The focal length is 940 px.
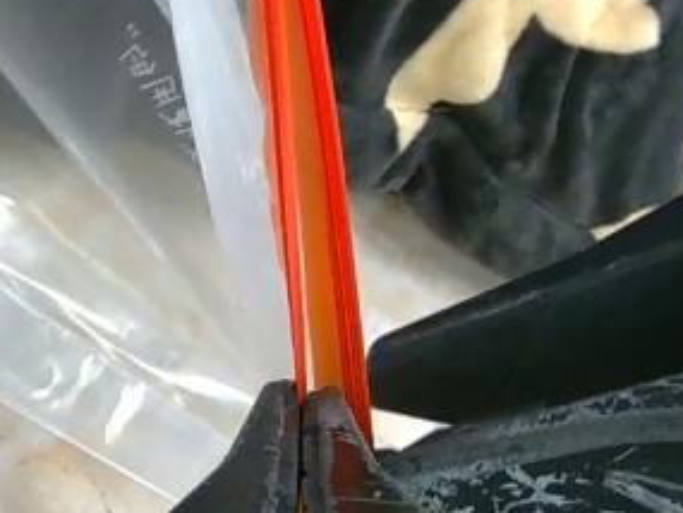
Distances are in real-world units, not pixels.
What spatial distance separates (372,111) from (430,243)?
0.109 meters

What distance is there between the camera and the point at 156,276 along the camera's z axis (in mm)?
344

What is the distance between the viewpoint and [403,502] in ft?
0.319

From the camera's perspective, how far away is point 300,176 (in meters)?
0.127

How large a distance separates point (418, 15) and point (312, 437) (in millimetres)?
210

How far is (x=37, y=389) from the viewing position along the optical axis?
303 mm

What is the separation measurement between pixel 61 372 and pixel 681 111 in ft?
0.880

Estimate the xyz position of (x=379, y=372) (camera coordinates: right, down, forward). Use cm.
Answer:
(0.6, 2.0, 15.9)

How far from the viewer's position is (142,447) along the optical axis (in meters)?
0.317

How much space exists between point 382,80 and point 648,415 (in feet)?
0.706

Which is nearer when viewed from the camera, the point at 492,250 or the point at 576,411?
the point at 576,411

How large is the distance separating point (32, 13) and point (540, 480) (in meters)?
0.205

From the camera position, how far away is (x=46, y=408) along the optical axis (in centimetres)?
30.3

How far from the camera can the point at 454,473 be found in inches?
5.17

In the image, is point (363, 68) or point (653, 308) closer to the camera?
point (653, 308)

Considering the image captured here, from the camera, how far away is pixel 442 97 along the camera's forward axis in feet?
1.119

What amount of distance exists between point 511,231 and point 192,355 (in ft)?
0.466

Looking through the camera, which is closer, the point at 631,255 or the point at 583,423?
the point at 583,423

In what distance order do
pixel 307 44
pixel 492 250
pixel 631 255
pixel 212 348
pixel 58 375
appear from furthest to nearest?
pixel 492 250, pixel 212 348, pixel 58 375, pixel 631 255, pixel 307 44

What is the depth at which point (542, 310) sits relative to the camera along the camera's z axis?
0.151 metres

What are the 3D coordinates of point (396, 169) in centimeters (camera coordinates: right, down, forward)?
(2.1, -3.3, 36.2)

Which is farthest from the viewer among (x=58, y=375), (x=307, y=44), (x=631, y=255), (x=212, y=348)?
(x=212, y=348)

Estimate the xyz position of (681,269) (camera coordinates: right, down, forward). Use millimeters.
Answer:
(52, 2, 146)
